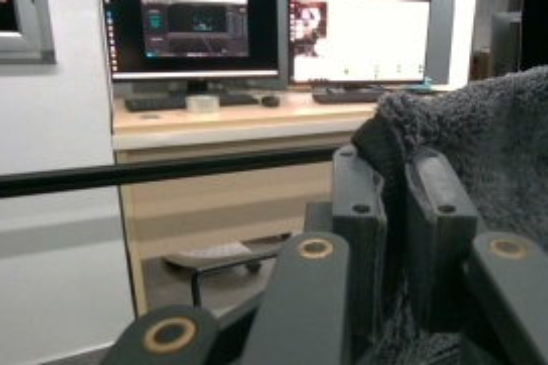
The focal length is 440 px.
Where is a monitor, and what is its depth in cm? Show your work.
Position in the image: (357, 45)
Endpoints: (289, 38), (426, 38)
Apparent size = 426 - 289 = 137 px
Actual size ≈ 60.0 cm
Distance from the camera = focal length · actual size / apparent size = 440 · 60.0 / 137 = 192.7 cm
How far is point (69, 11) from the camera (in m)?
1.065
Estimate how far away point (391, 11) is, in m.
1.818
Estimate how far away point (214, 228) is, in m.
1.410
